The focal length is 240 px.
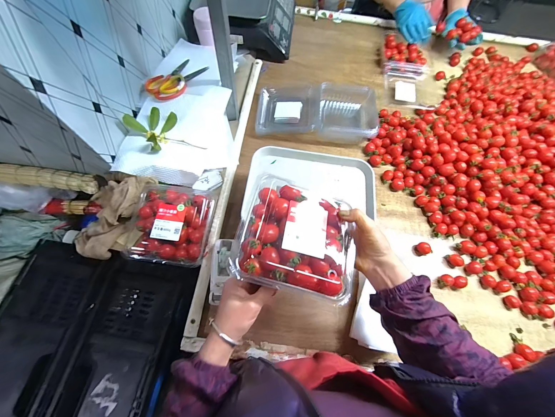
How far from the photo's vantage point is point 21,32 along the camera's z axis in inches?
13.25

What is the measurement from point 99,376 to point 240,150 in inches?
24.82

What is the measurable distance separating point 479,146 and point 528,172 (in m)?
0.17

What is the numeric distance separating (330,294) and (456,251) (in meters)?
0.48

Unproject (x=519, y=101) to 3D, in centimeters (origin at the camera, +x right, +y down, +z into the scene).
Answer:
(77.4, -34.1, 76.4)

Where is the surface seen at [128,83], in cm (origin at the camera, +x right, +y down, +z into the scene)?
(-35.2, -29.5, 56.3)

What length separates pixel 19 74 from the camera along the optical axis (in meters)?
0.34

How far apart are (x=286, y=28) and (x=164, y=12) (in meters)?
0.41

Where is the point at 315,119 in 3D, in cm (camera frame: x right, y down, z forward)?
(11.0, -25.7, 69.2)

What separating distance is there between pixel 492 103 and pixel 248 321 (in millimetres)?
1008

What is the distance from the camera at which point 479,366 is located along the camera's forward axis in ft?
0.99

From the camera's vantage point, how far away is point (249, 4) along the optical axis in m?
0.78

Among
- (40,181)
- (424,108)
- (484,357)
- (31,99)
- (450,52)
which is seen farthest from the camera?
(450,52)

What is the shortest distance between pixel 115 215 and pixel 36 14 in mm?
352

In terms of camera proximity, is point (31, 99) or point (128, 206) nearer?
point (31, 99)

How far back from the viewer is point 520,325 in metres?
0.55

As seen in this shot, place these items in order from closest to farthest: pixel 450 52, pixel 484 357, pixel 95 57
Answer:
1. pixel 484 357
2. pixel 95 57
3. pixel 450 52

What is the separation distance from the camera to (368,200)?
0.54 meters

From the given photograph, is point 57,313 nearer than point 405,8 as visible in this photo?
Yes

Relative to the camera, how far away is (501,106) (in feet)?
2.53

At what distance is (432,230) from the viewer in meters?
0.62

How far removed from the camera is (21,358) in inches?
20.74
